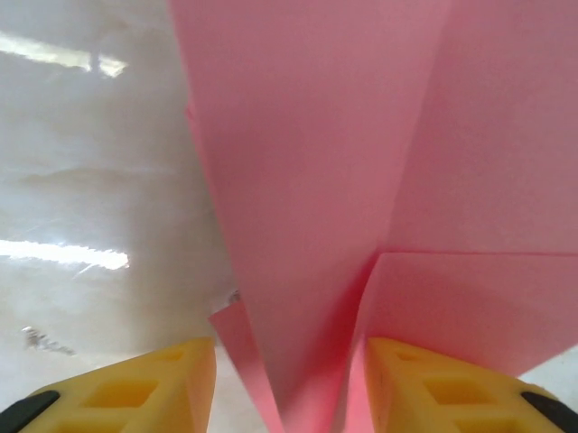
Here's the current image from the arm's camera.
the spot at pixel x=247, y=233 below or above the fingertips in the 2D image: above
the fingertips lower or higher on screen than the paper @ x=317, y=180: lower
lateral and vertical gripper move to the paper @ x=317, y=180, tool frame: right by 0.6 cm, up by 4.6 cm
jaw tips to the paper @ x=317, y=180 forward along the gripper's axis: 0.7 cm
